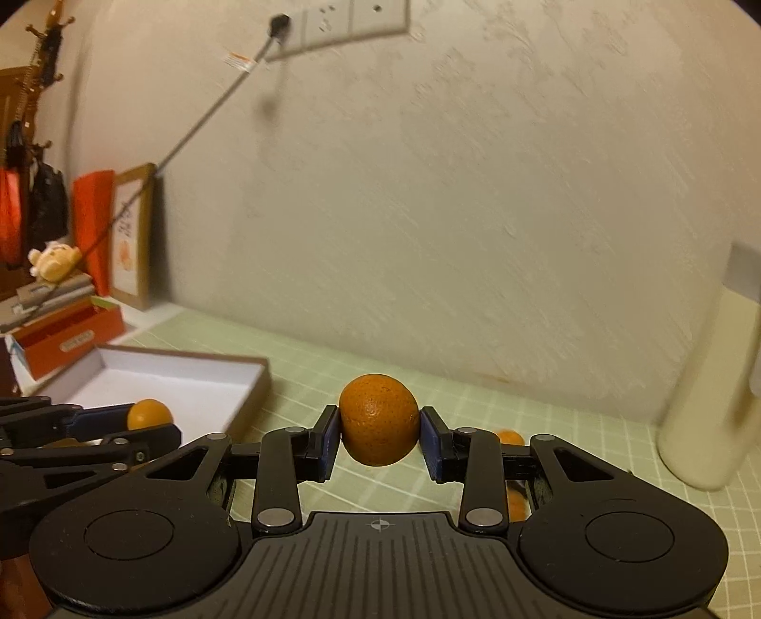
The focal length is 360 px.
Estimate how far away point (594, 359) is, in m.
0.41
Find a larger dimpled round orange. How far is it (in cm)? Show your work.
Location: (379, 409)
Edge pixels: (375, 374), (384, 465)
Size in pixels = √((384 − 375)² + (465 − 374)²) = 91 px
Physical size ≈ 3.6 cm
Distance = focal length × physical size / size in pixels = 360 × 3.6 / 91 = 14.2 cm
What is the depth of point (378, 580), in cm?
4.3
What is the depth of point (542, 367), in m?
0.45
